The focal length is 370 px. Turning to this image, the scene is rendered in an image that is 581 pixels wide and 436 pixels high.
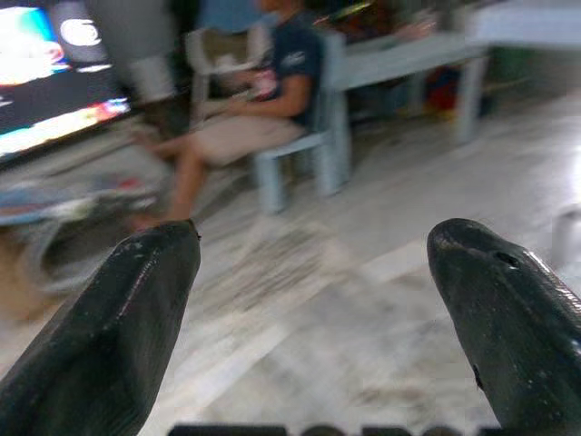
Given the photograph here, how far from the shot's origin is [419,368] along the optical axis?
3.025 ft

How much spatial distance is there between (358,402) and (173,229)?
92.4 centimetres

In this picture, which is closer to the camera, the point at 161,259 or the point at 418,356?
the point at 161,259

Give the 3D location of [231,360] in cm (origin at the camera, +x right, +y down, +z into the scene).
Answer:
(-17.1, 39.2, 101.0)

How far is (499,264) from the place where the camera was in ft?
0.239

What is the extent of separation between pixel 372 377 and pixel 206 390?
16.81 inches

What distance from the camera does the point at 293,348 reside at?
39.72 inches

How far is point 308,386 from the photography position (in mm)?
925

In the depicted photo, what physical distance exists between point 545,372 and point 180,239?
7.7cm

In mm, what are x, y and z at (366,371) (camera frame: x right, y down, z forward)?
(181, 390, 933)

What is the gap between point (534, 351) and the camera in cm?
6.3

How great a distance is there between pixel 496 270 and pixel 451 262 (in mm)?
17

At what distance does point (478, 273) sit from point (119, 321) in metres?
0.070

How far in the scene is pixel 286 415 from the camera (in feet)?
2.886

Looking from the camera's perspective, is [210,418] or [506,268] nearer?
[506,268]

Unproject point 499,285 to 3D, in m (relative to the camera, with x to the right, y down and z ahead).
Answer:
(0.039, 0.013, 0.070)

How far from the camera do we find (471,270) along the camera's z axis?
80mm

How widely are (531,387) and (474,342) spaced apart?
0.019 metres

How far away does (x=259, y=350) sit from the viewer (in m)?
1.022

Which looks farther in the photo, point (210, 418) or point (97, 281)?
point (210, 418)

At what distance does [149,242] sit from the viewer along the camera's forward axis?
0.256 feet
